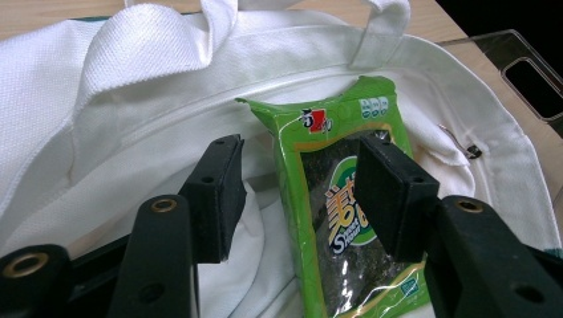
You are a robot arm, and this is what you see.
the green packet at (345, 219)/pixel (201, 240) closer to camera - pixel (201, 240)
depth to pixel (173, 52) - 10.0 centimeters
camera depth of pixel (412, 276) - 16.6 centimeters
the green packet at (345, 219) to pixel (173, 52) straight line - 11.6 centimeters
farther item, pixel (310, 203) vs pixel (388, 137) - pixel (388, 137)
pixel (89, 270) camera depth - 6.4 centimeters
